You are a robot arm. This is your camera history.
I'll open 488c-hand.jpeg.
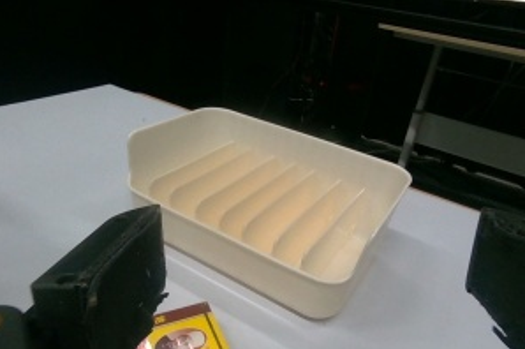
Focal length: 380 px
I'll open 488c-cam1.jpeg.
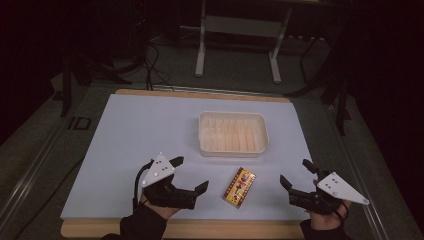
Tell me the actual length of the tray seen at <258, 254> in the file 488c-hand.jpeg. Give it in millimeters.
Approximately 246 millimetres.
